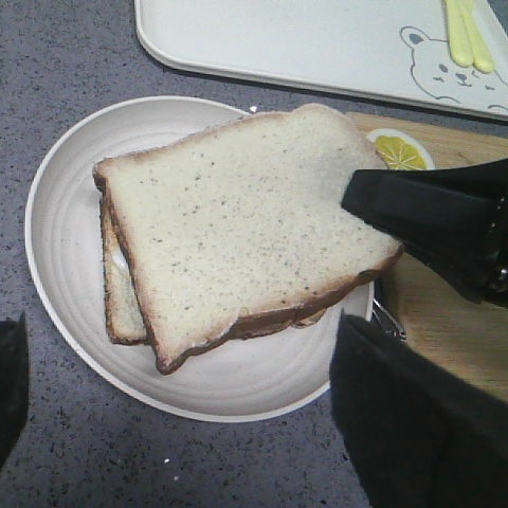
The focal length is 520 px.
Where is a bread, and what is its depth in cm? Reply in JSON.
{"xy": [239, 243], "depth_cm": 25.0}
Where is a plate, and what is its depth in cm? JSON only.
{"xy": [260, 378], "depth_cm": 27.4}
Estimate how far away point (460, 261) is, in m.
0.22
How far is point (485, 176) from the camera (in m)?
0.22
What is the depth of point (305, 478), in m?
0.26
